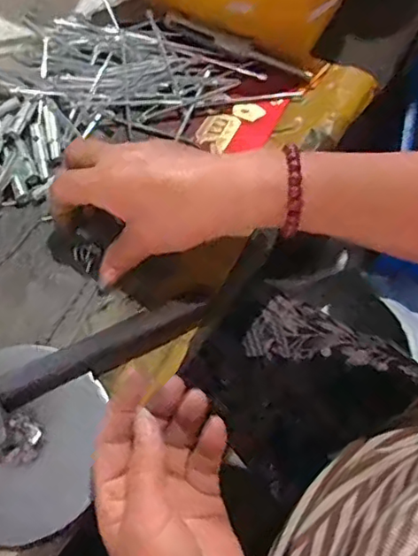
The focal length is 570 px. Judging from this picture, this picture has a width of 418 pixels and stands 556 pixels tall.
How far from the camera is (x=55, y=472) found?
0.375 m

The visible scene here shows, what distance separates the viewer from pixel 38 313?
41.9 cm

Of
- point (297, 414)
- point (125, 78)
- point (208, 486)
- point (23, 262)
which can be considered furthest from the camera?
point (297, 414)

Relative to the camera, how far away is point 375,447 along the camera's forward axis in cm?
48.3

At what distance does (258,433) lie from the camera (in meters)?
0.565

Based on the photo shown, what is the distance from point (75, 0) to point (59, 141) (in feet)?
0.535

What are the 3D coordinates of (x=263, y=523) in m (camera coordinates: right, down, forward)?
(0.055, 0.248, 0.574)

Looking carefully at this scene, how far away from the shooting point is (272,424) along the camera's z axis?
0.561m

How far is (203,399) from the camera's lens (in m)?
0.347

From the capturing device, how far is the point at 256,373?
0.558 meters

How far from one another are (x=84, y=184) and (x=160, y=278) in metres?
0.092

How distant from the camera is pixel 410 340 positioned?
0.769 m

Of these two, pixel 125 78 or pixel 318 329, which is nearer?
pixel 125 78

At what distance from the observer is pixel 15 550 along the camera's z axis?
0.362m

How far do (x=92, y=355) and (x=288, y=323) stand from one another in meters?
0.240

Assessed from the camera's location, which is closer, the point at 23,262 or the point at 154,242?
the point at 154,242

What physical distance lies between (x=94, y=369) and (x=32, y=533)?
11.1 cm

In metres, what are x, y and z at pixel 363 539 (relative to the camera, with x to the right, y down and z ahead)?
(0.098, 0.166, 0.364)

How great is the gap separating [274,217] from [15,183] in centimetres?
22.0

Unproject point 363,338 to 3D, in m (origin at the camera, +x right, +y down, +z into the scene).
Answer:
(0.160, 0.063, 0.599)

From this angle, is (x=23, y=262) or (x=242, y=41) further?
(x=242, y=41)

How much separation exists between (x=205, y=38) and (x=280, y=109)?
0.308 feet

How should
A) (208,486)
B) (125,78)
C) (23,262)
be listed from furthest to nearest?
(125,78) > (23,262) > (208,486)
